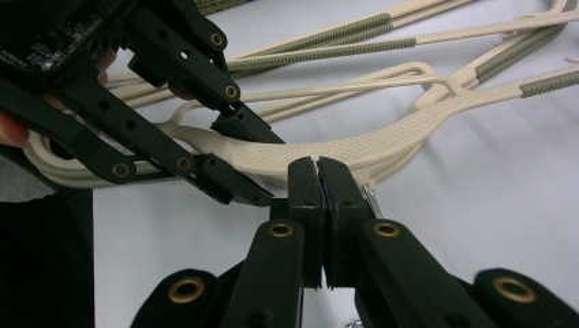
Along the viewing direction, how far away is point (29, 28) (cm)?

8.9 centimeters

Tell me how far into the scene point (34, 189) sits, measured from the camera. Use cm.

100.7 centimeters

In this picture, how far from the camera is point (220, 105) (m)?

0.137 meters

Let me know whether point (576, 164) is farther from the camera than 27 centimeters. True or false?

false

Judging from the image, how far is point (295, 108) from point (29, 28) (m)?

0.142 meters

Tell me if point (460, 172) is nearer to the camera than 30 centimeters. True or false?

true

